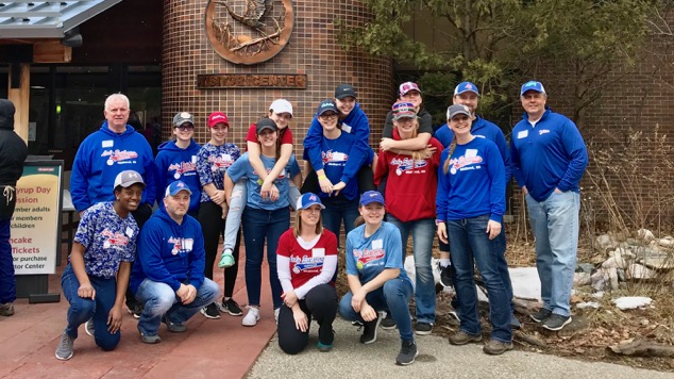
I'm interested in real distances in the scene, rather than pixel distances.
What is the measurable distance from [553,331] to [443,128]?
1.92 metres

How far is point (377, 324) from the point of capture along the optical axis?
4.80 meters

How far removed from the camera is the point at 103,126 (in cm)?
519

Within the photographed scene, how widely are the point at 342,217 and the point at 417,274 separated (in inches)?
37.5

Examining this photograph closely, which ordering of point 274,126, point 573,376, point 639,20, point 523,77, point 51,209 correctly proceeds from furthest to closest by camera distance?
1. point 523,77
2. point 639,20
3. point 51,209
4. point 274,126
5. point 573,376

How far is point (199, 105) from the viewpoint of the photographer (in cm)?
923

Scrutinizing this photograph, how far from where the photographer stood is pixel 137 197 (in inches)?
177

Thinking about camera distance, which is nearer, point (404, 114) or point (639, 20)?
point (404, 114)

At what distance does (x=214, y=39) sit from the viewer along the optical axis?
9.10 metres

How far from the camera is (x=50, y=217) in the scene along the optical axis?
621cm

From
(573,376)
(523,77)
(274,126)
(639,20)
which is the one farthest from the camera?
(523,77)

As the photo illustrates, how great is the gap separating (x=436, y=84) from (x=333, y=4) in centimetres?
211

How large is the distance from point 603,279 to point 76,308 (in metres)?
5.16

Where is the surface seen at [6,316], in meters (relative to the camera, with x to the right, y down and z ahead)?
(-2.96, 1.14, 5.43)

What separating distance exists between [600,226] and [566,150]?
238 inches

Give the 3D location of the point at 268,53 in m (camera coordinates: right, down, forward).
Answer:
(-1.01, -2.00, 8.96)

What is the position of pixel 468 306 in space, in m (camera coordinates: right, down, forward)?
(1.02, 0.90, 4.71)

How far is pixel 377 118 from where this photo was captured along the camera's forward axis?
31.7 ft

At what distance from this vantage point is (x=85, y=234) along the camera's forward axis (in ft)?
14.3

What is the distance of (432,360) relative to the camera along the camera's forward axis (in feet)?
14.4

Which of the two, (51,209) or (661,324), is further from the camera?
(51,209)

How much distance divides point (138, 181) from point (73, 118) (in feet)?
28.1

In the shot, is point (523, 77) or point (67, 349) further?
point (523, 77)
